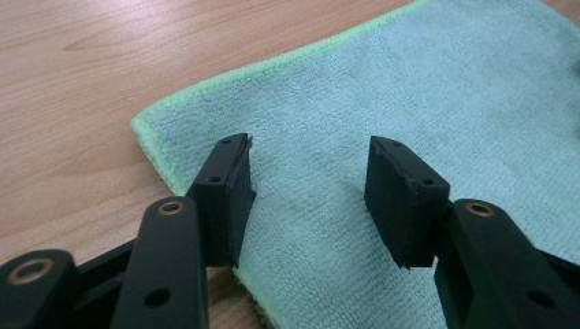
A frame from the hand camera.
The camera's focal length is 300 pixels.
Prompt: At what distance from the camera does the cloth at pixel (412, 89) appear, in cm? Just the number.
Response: 13.7

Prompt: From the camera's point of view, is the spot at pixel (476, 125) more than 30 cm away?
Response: no

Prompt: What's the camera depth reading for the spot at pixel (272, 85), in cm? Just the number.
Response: 11.7

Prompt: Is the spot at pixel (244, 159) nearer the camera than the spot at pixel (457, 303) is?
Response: no

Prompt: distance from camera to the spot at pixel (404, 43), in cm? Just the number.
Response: 15.6

